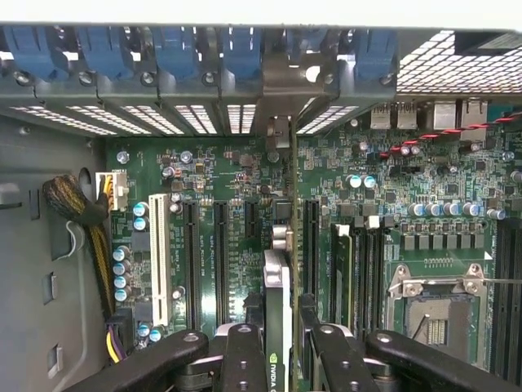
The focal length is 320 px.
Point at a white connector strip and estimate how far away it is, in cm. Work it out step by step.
Location: (158, 202)
Edge pixels: (158, 194), (162, 324)
Size in pixels = sqrt((162 - 158)**2 + (324 - 194)**2) = 130 px
Physical size ~ 8.5 cm
Depth = focal length * physical size / size in pixels = 320 * 8.5 / 130 = 20.9 cm
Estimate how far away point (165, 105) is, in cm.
12.3
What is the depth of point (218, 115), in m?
0.143
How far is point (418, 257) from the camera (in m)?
0.231
